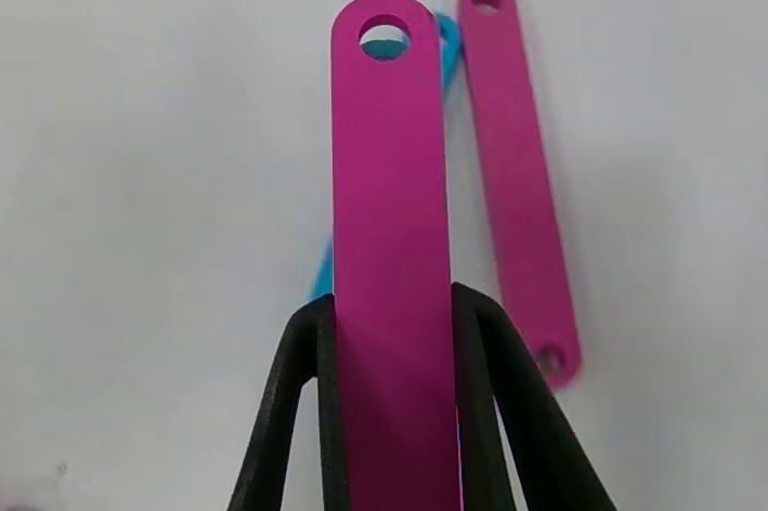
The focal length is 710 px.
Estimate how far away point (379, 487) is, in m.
0.117
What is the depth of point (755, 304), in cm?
19.9
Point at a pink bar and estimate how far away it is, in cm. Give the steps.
Location: (392, 300)
Opposite edges: (336, 328), (451, 322)
Size in pixels = sqrt((451 - 336)^2 + (328 - 322)^2) = 115 px
Actual size: about 1.9 cm
Distance = focal length * actual size / size in pixels = 710 * 1.9 / 115 = 11.7 cm
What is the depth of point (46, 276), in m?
0.218
